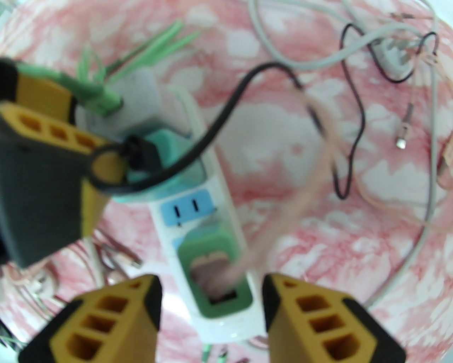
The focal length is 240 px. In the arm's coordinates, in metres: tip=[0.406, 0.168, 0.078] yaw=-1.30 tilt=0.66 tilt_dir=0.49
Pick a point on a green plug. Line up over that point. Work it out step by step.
Green plug: pixel (211, 243)
Where the gripper would land: (218, 289)
Gap right in the picture ≈ -0.003 m
Gap up in the picture ≈ 0.020 m
Picture right, in the arm's axes = (cos(yaw), sin(yaw)) = (cos(-1.30), sin(-1.30)) = (0.267, -0.964)
Picture up, in the arm's axes = (-sin(yaw), cos(yaw)) = (0.964, 0.267)
Move = gap right * picture right + gap up * picture up = -0.003 * (0.267, -0.964) + 0.020 * (0.964, 0.267) = (0.018, 0.008) m
Goal = tip + move = (0.406, 0.168) + (0.018, 0.008) = (0.424, 0.176) m
Length of the move = sqrt(0.018^2 + 0.008^2) = 0.01970 m
Lined up before the move (within 0.02 m)? 0.01970 < 0.02, so yes
